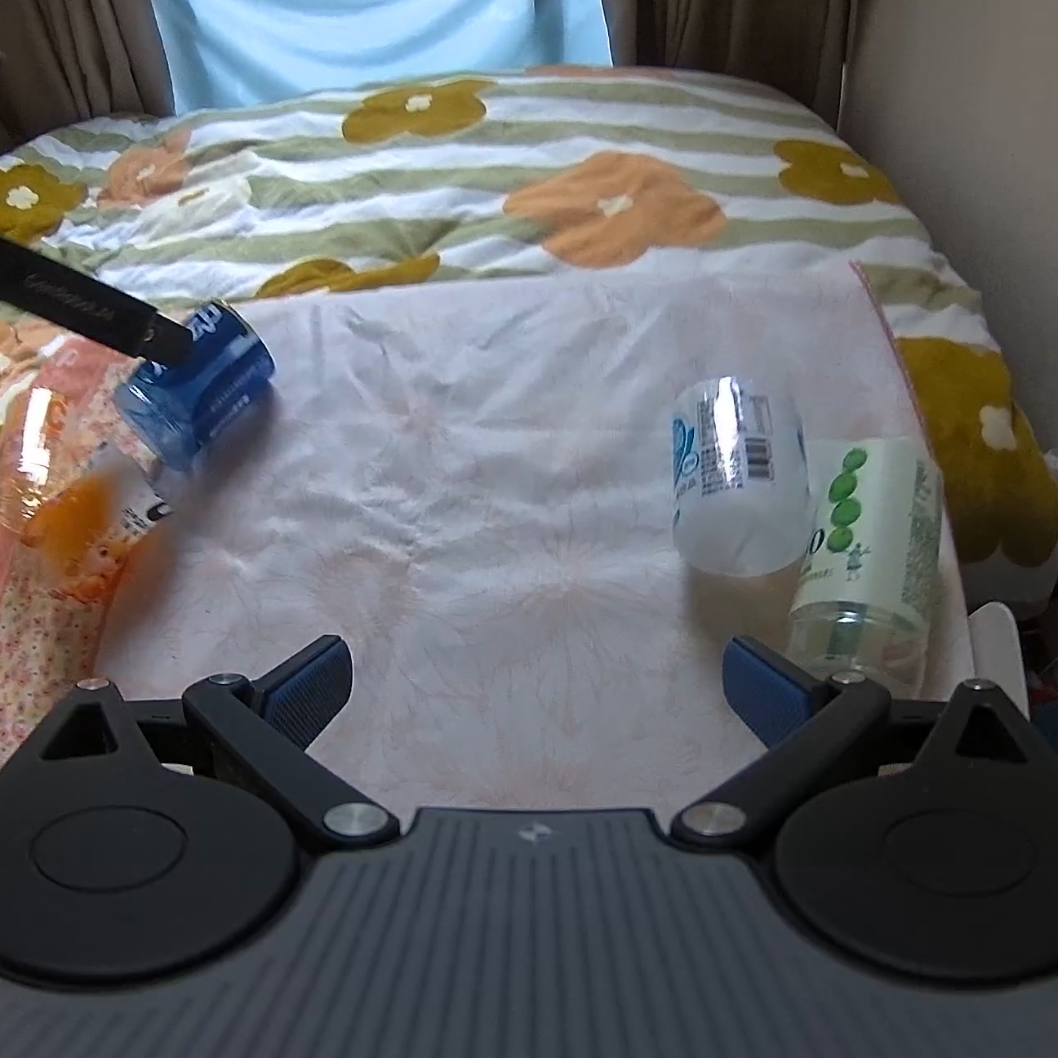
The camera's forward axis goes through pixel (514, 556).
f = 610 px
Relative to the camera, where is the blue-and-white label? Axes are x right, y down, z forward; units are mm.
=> (83, -7, 231)
